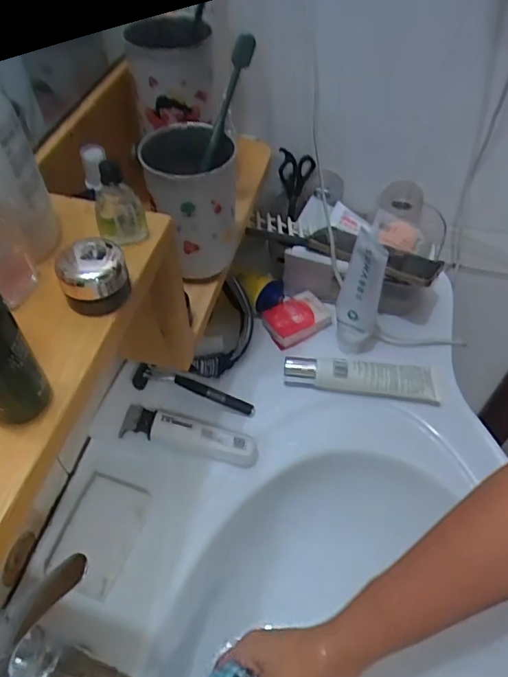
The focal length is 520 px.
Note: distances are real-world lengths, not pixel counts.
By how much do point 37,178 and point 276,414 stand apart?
395 mm

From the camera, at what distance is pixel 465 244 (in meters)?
0.733

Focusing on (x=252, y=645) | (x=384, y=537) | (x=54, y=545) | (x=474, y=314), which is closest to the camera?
(x=252, y=645)

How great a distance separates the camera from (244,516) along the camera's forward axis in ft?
1.838

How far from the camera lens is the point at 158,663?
1.635 feet

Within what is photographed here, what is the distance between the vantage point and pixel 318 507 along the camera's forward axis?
0.572 metres

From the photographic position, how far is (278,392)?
61.4 cm

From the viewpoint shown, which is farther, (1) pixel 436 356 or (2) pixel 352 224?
(2) pixel 352 224

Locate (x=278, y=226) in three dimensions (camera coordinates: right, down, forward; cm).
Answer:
(3.2, -14.9, 68.3)

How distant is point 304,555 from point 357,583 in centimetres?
6.4

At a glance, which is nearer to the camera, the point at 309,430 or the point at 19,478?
the point at 19,478

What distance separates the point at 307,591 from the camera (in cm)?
55.8

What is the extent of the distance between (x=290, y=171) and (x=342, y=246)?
0.130 metres

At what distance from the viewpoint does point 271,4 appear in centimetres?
53.2

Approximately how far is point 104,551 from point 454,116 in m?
0.755

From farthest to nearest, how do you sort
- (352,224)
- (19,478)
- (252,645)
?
1. (352,224)
2. (252,645)
3. (19,478)

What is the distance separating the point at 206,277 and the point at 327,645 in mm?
318

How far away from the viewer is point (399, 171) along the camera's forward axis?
91.3 cm

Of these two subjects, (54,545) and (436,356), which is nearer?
(54,545)

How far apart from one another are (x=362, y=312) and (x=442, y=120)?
14.58 inches

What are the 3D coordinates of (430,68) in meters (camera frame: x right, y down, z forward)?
(0.193, -0.297, 0.567)

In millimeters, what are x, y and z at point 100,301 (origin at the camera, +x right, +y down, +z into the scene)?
(-79, -19, 265)

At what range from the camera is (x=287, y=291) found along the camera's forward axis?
2.358ft
